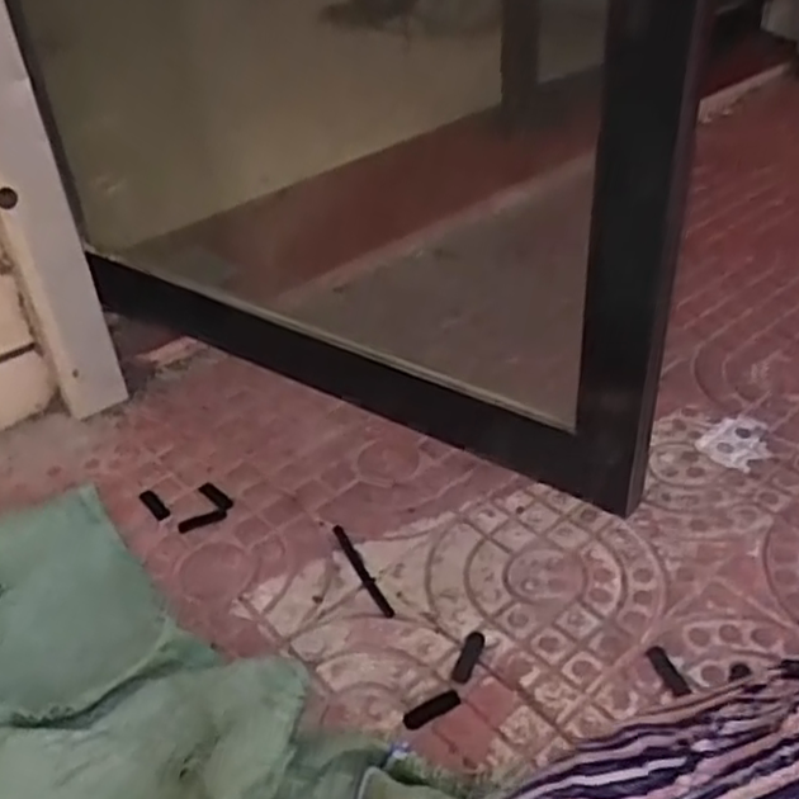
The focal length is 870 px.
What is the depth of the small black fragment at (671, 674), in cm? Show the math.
Edge pixels: (649, 647), (684, 695)
Physical size ≈ 5.6 cm
Size in pixels = sqrt((684 - 649)^2 + (695 - 647)^2) = 59 px
Distance = focal length * physical size / size in pixels = 870 * 5.6 / 59 = 82.6 cm
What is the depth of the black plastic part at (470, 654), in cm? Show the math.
Edge pixels: (479, 631), (457, 683)
Physical size ≈ 5.5 cm
Size in pixels = sqrt((479 - 457)^2 + (683 - 631)^2) = 56 px
Distance = focal length * physical size / size in pixels = 870 * 5.5 / 56 = 85.4 cm
